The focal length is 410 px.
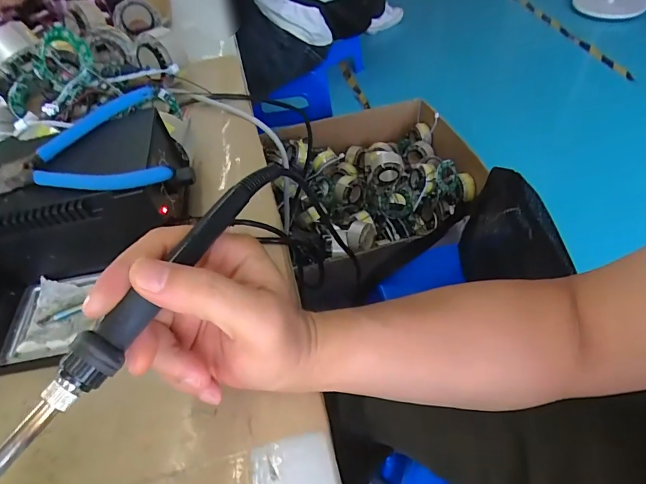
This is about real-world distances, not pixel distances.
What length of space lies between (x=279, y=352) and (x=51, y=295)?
0.222 m

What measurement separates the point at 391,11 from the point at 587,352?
7.543ft

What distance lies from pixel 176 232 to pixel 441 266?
58.5 cm

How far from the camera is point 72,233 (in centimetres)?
30.2

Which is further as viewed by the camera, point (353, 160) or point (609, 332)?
point (353, 160)

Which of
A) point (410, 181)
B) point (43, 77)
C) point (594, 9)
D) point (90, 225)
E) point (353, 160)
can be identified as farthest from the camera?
point (594, 9)

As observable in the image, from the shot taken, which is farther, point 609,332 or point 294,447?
point 609,332

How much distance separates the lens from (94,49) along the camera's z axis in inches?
21.77

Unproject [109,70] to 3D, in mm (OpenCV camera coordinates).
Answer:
(-258, -208, 492)

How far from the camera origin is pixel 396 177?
881 millimetres

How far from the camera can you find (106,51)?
0.555 m

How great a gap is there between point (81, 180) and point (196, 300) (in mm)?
170

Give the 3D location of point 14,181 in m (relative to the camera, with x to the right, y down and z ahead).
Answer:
(-0.225, -0.044, 0.296)

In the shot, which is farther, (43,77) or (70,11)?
(70,11)

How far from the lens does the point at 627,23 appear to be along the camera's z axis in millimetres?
2065

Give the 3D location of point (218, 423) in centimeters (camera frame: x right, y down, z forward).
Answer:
(-6.7, 11.6, 26.2)

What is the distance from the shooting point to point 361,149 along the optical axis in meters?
1.077

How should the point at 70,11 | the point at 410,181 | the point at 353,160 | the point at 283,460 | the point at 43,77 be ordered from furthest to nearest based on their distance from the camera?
the point at 353,160 → the point at 410,181 → the point at 70,11 → the point at 43,77 → the point at 283,460

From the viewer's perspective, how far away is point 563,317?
314 millimetres

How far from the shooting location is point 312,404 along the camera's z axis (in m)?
0.271

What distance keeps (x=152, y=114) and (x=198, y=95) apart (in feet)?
0.554

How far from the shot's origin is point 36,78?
45.2 centimetres

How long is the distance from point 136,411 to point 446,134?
943mm
